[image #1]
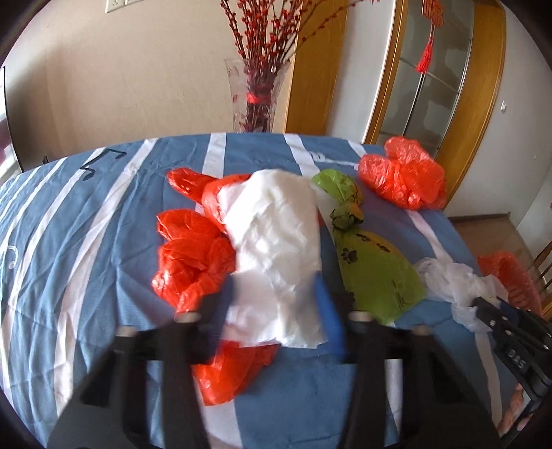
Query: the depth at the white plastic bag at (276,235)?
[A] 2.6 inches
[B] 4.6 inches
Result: B
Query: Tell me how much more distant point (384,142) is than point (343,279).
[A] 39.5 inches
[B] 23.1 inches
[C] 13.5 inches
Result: A
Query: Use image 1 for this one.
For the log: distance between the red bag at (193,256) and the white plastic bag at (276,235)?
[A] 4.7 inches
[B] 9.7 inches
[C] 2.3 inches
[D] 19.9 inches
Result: C
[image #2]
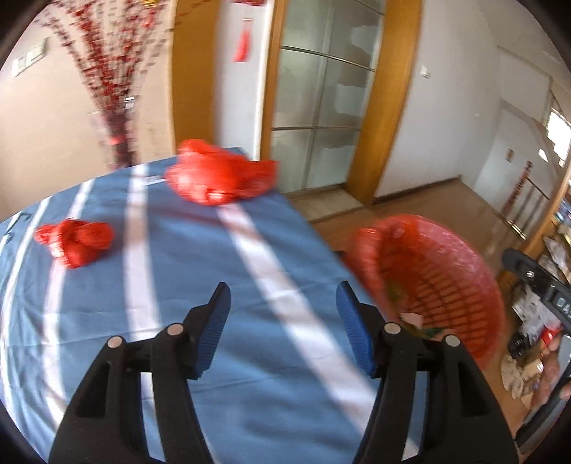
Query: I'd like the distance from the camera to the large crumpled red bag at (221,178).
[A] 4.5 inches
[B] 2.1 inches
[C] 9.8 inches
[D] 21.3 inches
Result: C
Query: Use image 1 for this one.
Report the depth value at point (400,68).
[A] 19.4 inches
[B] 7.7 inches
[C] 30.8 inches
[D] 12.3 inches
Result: C
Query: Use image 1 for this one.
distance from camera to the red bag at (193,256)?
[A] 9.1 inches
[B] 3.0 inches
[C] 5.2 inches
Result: C
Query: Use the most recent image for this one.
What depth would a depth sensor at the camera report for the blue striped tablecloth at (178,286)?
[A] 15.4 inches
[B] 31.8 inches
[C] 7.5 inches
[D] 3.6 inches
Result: C
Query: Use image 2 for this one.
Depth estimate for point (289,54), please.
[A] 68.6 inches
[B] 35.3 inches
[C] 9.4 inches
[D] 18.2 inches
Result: B
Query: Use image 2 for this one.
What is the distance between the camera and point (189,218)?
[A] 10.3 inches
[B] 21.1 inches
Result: A
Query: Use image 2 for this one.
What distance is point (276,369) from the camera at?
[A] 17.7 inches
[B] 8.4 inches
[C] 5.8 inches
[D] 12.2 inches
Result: C
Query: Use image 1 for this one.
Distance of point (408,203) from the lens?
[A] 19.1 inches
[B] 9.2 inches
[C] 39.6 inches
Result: B
